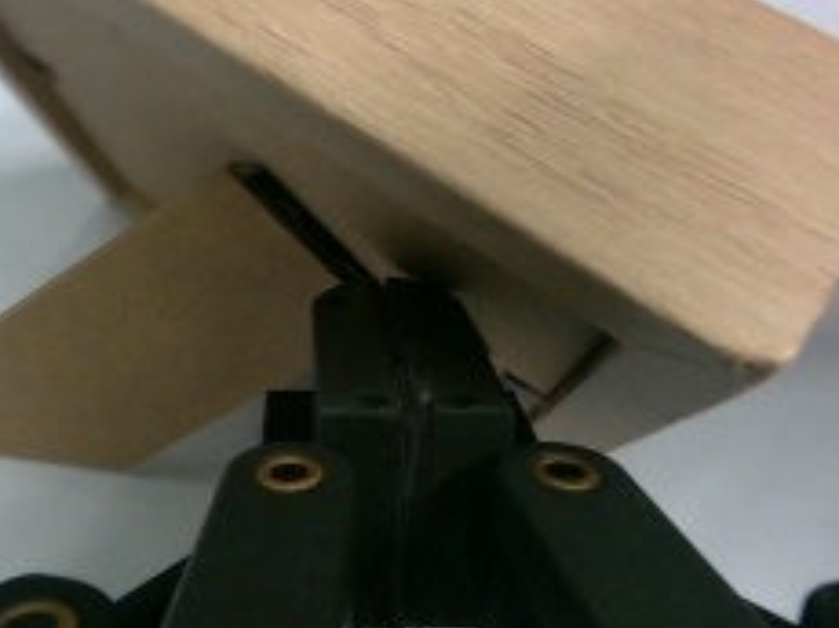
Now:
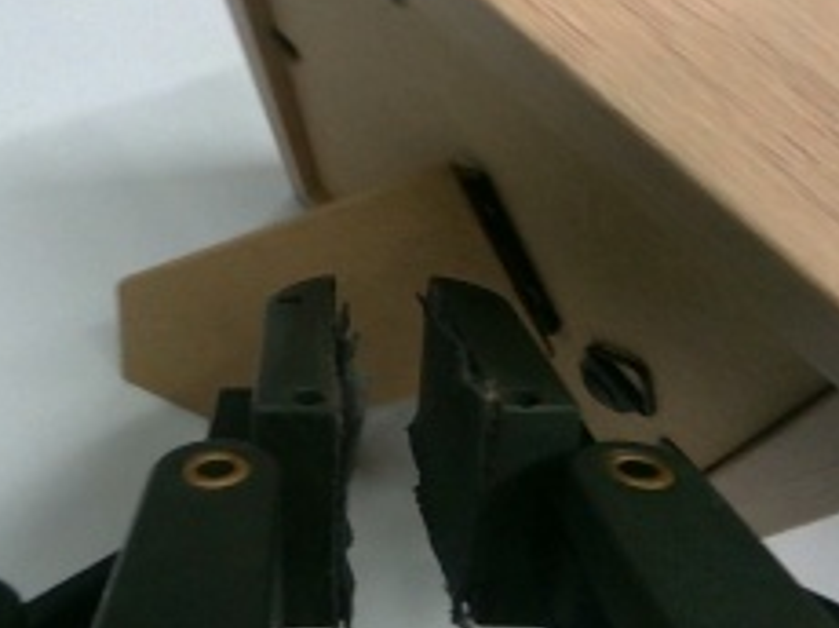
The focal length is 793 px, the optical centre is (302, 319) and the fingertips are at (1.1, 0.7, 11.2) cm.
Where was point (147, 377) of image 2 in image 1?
[3, 442]
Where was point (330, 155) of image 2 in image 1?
[123, 162]
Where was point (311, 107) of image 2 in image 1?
[87, 120]
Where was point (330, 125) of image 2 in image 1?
[111, 135]
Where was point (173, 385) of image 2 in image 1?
[32, 444]
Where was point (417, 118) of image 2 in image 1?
[185, 122]
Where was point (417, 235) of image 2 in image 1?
[214, 244]
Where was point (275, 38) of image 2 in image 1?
[24, 60]
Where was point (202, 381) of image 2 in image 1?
[60, 435]
